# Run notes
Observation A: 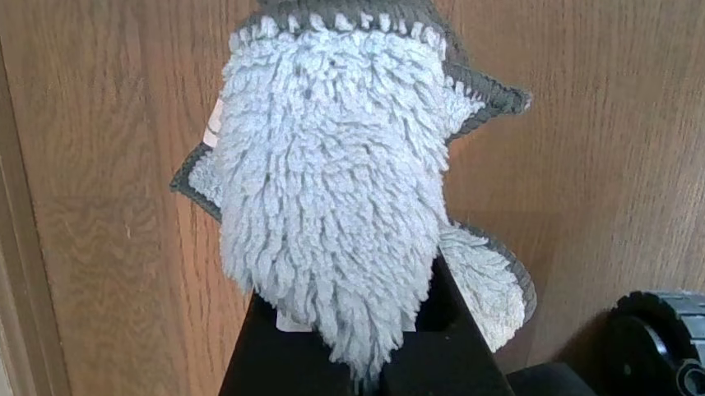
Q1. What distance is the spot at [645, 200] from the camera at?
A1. 52.2 centimetres

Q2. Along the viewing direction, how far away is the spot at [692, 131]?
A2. 49.7 centimetres

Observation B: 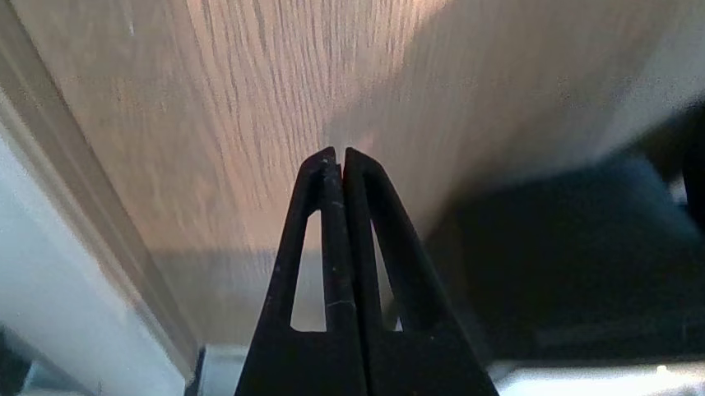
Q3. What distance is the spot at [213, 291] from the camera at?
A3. 77.0 centimetres

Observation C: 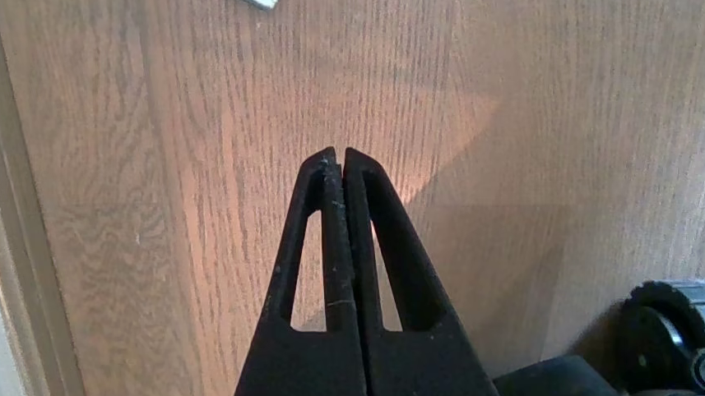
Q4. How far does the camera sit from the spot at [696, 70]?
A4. 47.3 centimetres

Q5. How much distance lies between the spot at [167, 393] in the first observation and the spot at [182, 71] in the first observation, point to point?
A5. 35.5 centimetres

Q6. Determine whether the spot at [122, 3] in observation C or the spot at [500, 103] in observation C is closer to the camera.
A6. the spot at [122, 3] in observation C

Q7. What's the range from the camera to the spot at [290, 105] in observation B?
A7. 48.0 centimetres

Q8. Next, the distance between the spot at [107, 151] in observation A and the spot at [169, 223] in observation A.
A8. 8.7 centimetres

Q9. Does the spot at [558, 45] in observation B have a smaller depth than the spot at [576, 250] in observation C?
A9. yep

